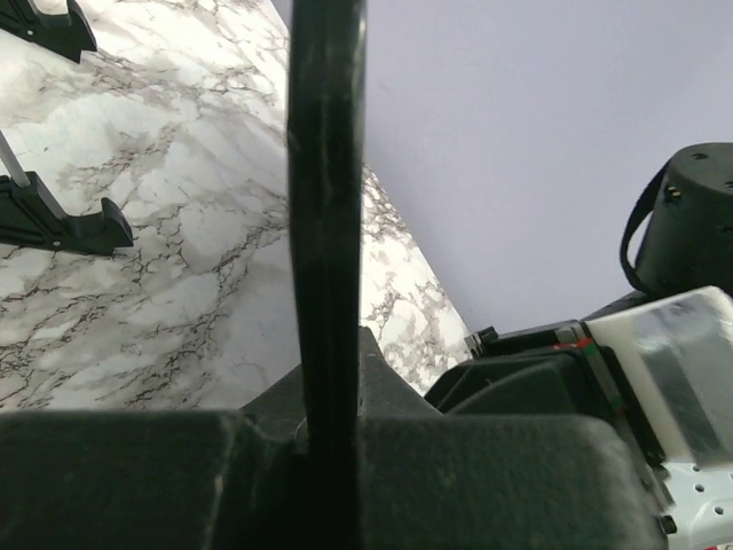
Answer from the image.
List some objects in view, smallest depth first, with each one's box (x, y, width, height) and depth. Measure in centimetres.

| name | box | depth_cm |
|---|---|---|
| black plastic stand | [0, 132, 134, 124] | 20.0 |
| black plastic stand | [0, 0, 97, 63] | 28.3 |

